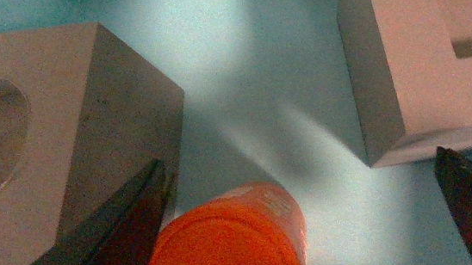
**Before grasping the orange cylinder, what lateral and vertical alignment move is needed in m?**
The planar move that aligns the end effector with the orange cylinder is 0.012 m left and 0.015 m down.

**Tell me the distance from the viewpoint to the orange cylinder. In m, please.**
In camera coordinates, the orange cylinder has a depth of 0.095 m.

